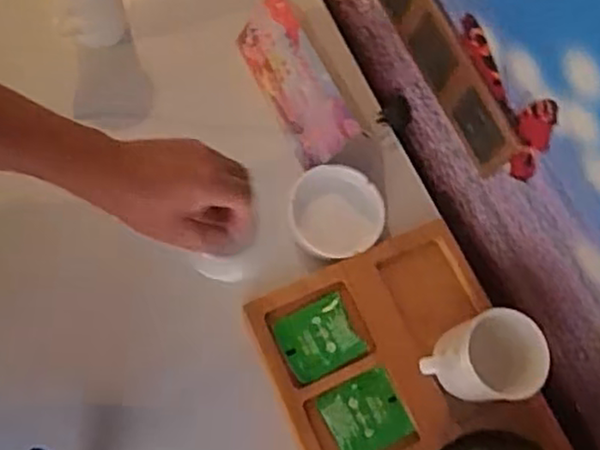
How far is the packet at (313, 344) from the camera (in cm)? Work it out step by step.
Edges: (281, 356), (352, 320)
True span ≈ 7.7 cm
Span in the image = √((352 − 281)² + (356 − 320)²) = 80 px
Focal length ≈ 660 px
Distance = focal length × true span / span in the image = 660 × 7.7 / 80 = 63.5 cm
